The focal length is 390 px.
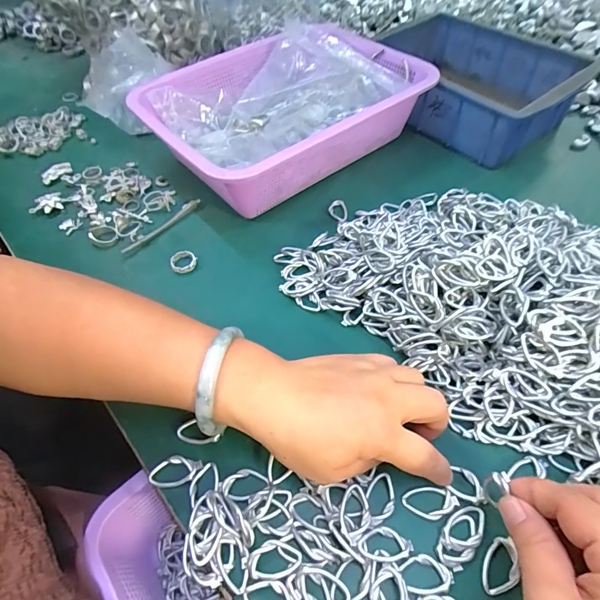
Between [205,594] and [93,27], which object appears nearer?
[205,594]

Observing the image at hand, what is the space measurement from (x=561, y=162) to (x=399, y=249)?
29.9cm

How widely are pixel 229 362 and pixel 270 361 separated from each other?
0.089ft

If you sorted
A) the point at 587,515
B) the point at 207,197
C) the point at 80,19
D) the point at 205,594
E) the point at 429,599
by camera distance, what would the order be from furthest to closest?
the point at 80,19 > the point at 207,197 > the point at 205,594 > the point at 429,599 > the point at 587,515

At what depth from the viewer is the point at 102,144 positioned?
519mm

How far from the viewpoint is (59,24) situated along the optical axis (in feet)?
2.24

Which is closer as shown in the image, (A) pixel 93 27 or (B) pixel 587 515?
(B) pixel 587 515

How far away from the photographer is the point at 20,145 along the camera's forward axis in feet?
1.67

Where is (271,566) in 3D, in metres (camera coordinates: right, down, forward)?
(-0.017, 0.160, 0.233)

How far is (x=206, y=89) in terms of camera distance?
1.568 ft

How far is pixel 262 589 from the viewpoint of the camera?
0.23 meters

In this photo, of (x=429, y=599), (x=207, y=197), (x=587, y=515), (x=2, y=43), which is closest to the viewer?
(x=587, y=515)

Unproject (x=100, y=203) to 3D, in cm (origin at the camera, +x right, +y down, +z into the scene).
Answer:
(-22.4, -10.9, 43.5)

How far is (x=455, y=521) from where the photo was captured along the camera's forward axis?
24.2 cm

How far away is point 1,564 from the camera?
166 mm

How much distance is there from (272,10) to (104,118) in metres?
0.28

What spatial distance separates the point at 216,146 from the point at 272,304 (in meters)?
0.20

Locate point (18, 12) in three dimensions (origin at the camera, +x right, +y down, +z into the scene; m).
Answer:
(-0.522, -0.533, 0.716)

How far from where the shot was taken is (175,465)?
0.884 feet

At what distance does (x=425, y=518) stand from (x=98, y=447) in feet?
1.11

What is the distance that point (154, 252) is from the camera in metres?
0.39

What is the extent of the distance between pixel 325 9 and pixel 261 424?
2.678 ft

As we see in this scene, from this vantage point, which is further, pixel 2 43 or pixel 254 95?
pixel 2 43
